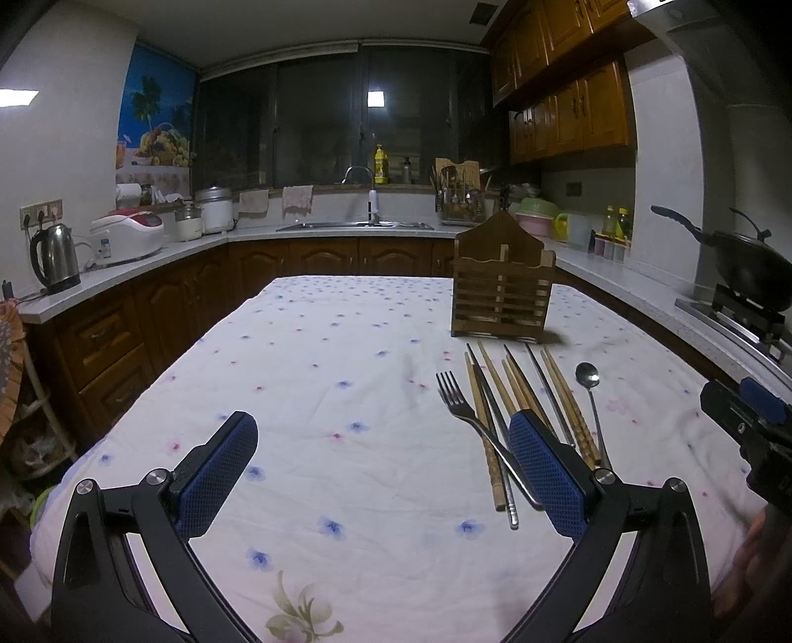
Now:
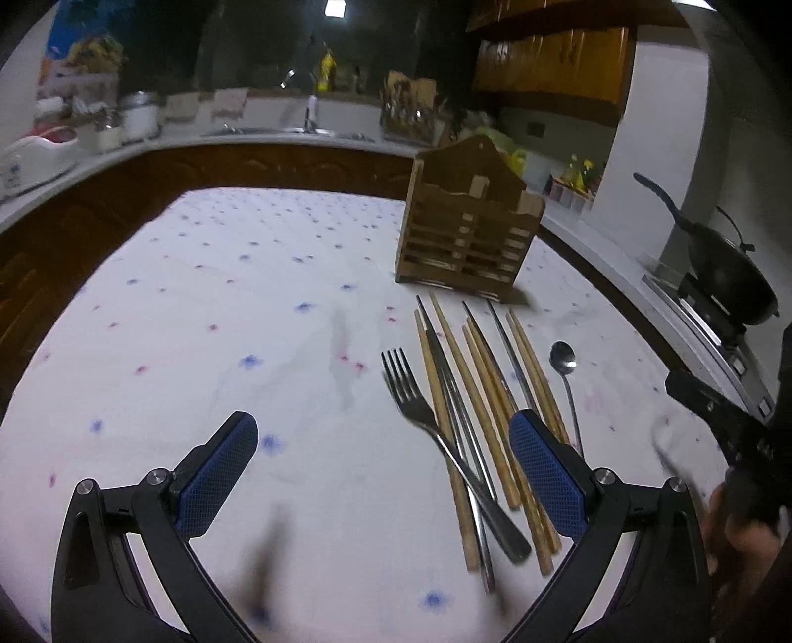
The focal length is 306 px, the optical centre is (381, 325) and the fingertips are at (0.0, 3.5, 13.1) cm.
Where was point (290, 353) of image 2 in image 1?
[371, 380]
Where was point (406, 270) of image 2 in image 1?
[458, 326]
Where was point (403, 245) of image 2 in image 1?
[454, 307]
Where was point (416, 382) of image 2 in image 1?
[462, 393]
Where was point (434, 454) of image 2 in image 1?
[474, 436]
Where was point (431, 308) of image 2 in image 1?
[477, 350]
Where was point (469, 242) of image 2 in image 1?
[502, 297]
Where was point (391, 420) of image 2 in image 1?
[444, 416]
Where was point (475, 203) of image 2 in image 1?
[501, 266]
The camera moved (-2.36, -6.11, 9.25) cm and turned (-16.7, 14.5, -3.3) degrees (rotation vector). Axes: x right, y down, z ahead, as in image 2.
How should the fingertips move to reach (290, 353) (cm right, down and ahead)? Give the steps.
In image 1: (371, 380)
Lens distortion: small
With the camera's turn undone = (371, 380) rotated by (16.7, -14.5, 3.3) degrees = (290, 287)
Disparity in y = 287 − 353 = -66 px
Pixels from centre = 287 − 325 = -38 px
Depth = (focal length × move down − pixels from centre × move ahead) ÷ disparity = (306 × (-6.11) − (-38) × 9.25) ÷ (-66) = (-1869.66 − (-351.5)) ÷ (-66) = -1518.16 ÷ (-66) = 23.0 cm
Right of the camera ≈ -7.0 cm
Down from the camera ≈ 2.2 cm
From the fingertips = (right, down, depth) − fingertips = (-7.0, 2.2, 23.0) − (0.0, 3.5, 13.1) = (-7.0, -1.3, 9.9) cm
Between the fingers? no
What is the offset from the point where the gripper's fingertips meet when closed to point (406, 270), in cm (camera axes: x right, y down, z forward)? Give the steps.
In image 1: (458, 326)
Lens distortion: small
With the camera's turn undone = (458, 326) rotated by (16.7, -14.5, 3.3) degrees = (382, 238)
Disparity in y = 238 − 270 = -32 px
Pixels from centre = 238 − 325 = -87 px
Depth = (focal length × move down − pixels from centre × move ahead) ÷ disparity = (306 × (-6.11) − (-87) × 9.25) ÷ (-32) = (-1869.66 − (-804.75)) ÷ (-32) = -1064.91 ÷ (-32) = 33.3 cm
Right of the camera = (x − centre x) × depth ÷ focal length = (406 − 381) × 33.3 ÷ 306 = 2.7 cm
Down from the camera = (y − centre y) × depth ÷ focal length = (270 − 325) × 33.3 ÷ 306 = -6.0 cm
From the fingertips = (right, down, depth) − fingertips = (2.7, -6.0, 33.3) − (0.0, 3.5, 13.1) = (2.7, -9.5, 20.2) cm
Between the fingers? no
